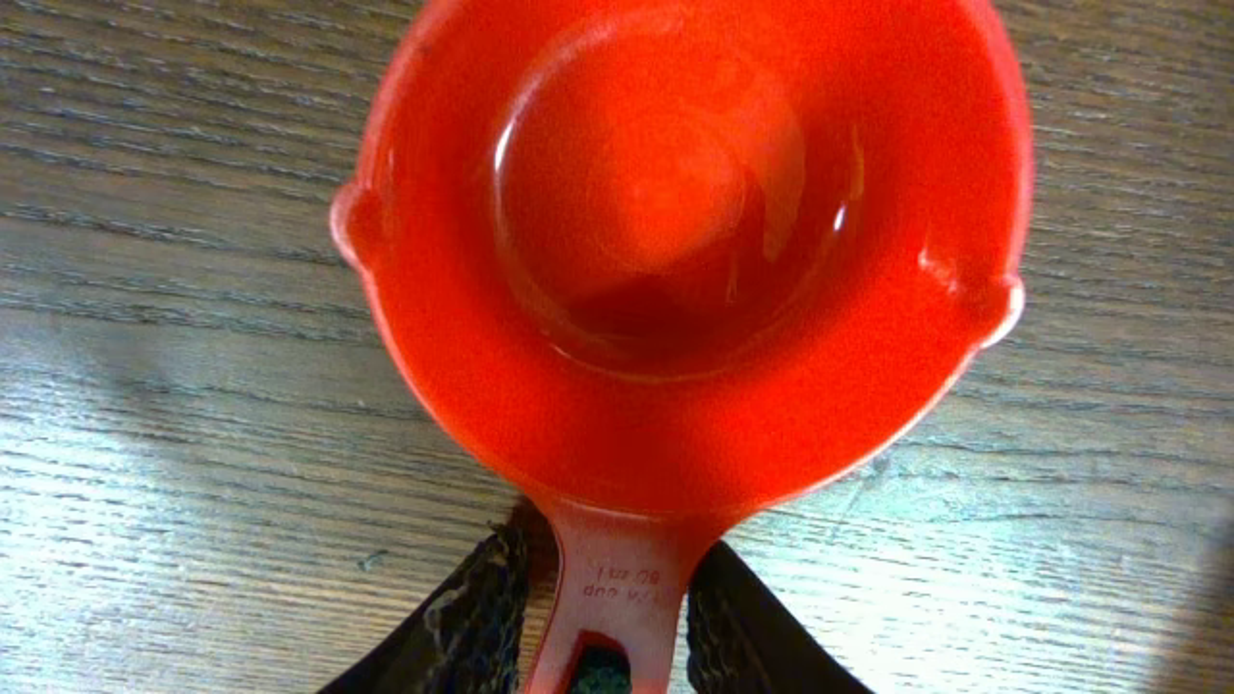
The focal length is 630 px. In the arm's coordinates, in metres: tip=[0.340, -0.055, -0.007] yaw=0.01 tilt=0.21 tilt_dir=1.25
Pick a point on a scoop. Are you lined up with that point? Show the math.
Scoop: at (679, 214)
Going straight down, the gripper lands at: (612, 569)
Error right in the image ≈ 0.009 m
Error up in the image ≈ 0.053 m
Image right, in the arm's axes = (cos(yaw), sin(yaw)) = (cos(0.01), sin(0.01)) = (1.000, 0.010)
Image up, in the arm's axes = (-sin(yaw), cos(yaw)) = (-0.010, 1.000)
Move = error right × image right + error up × image up = 0.009 × (1.000, 0.010) + 0.053 × (-0.010, 1.000) = (0.008, 0.053) m
Target = tip + move = (0.340, -0.055) + (0.008, 0.053) = (0.348, -0.002) m
Length of the move = √(0.008² + 0.053²) = 0.054 m
Lined up (within 0.02 m)? 0.054 ≥ 0.02, so no
